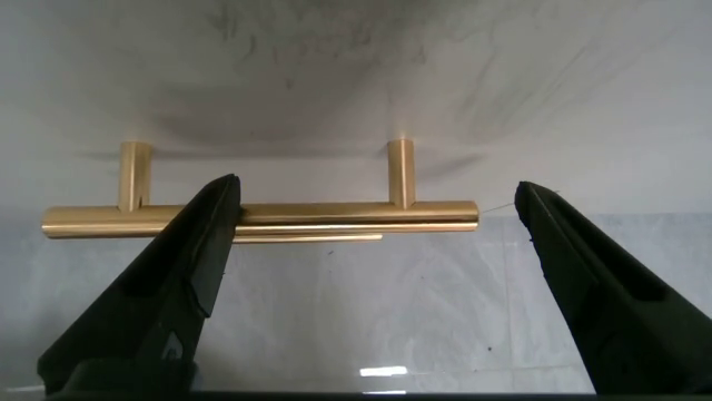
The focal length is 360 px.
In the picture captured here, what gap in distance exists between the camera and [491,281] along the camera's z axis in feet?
1.804

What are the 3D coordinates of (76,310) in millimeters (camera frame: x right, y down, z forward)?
(-390, 153, 508)

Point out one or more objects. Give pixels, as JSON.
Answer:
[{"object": "handle bar", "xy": [261, 215]}]

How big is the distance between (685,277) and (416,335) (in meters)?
0.430

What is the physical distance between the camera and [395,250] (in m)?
0.542

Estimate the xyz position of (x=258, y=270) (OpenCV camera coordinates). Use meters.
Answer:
(-0.139, 0.100, 0.528)

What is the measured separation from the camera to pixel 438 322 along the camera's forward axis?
1.772 feet

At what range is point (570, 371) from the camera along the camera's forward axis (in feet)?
1.780

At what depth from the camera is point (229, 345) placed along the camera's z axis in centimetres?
52.2

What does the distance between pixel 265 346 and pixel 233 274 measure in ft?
0.375

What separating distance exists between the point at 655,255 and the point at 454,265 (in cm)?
32.0

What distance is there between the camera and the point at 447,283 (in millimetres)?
546

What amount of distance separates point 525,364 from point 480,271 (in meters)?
0.152

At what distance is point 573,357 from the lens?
21.42 inches

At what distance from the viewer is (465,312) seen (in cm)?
54.4
